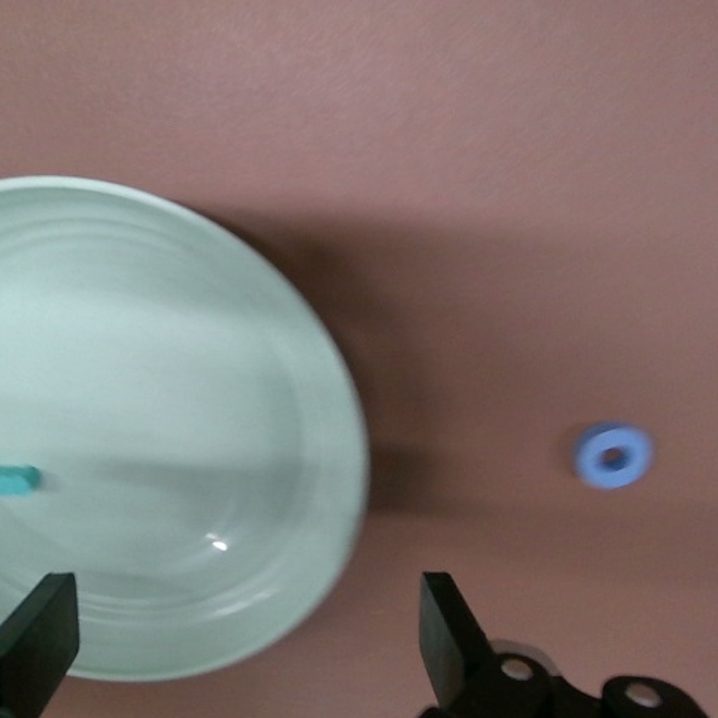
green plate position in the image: column 253, row 344
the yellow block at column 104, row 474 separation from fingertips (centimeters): yellow block not visible
